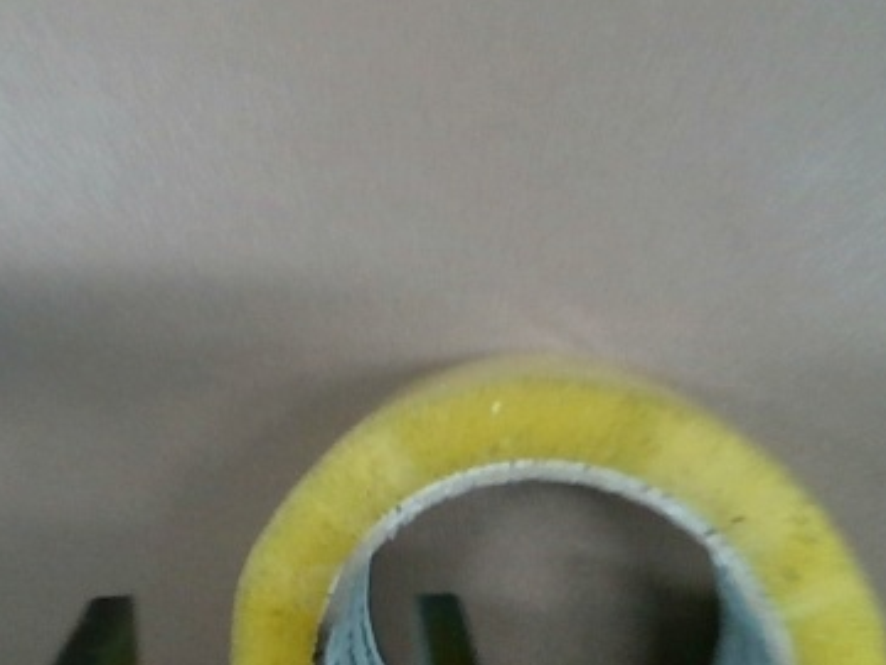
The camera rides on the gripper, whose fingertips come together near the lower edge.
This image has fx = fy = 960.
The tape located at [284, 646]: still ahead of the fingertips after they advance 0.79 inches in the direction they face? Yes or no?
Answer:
No
